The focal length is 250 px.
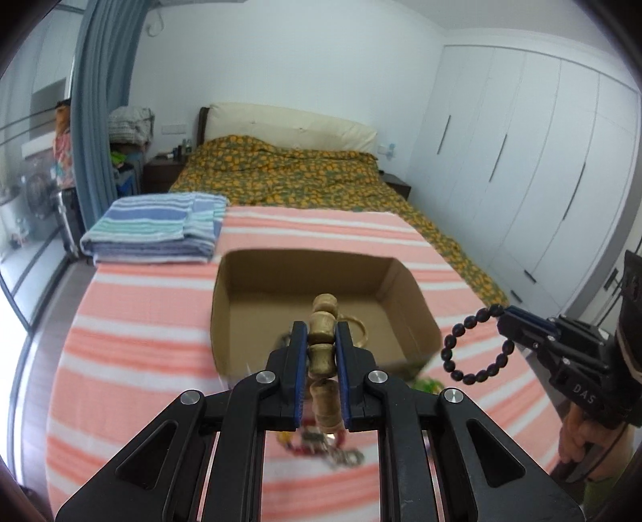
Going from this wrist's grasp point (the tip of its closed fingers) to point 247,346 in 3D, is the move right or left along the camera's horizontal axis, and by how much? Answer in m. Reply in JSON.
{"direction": "left", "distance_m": 0.100}

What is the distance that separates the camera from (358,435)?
0.256 meters

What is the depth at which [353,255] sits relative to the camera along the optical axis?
0.402 m

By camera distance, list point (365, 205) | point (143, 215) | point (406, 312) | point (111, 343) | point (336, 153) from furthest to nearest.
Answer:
point (336, 153) → point (365, 205) → point (143, 215) → point (406, 312) → point (111, 343)

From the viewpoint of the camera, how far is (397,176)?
2.792 metres

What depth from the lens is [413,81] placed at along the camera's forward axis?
207.4 centimetres

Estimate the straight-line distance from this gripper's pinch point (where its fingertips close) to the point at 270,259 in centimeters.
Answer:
25.6

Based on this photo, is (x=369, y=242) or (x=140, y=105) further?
(x=140, y=105)

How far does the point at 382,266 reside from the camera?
431mm

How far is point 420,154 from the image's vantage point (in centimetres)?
254.7

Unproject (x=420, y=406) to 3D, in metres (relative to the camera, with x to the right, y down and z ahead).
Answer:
(0.033, 0.045, 0.065)

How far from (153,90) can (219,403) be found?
2640 mm

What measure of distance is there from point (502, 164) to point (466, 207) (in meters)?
0.579

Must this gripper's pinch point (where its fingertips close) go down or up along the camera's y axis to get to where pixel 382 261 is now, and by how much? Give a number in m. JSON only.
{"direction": "up", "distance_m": 0.043}

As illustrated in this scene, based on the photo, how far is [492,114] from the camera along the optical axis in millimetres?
1535

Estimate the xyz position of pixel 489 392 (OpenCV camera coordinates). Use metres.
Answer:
(0.306, 0.226, 0.322)

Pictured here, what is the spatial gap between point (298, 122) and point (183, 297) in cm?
211.1

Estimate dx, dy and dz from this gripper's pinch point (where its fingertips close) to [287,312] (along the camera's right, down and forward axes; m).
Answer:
(-0.050, 0.041, 0.264)

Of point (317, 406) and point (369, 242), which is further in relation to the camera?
point (369, 242)

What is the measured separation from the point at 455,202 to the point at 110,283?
2.586 meters

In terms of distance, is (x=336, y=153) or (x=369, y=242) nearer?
(x=369, y=242)

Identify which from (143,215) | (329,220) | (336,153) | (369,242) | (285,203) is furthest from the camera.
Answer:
(336,153)

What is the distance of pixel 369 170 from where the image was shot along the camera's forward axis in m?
2.194

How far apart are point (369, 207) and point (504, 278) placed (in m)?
1.302

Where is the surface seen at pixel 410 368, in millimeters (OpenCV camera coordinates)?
(117, 131, 284)

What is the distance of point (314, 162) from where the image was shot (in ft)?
6.653

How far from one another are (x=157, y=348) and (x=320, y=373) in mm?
298
